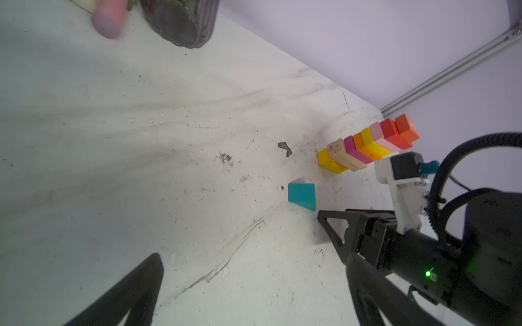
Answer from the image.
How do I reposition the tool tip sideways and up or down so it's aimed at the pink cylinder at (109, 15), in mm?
left 161 mm, up 132 mm
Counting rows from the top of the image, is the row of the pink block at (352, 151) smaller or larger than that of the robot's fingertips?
smaller
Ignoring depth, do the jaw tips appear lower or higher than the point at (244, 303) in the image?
higher
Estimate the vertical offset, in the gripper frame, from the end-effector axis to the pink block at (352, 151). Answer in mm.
down 39 mm
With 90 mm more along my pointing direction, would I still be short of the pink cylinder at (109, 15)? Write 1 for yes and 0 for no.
1
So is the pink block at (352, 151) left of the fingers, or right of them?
right
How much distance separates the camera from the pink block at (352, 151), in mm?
roughly 313 mm
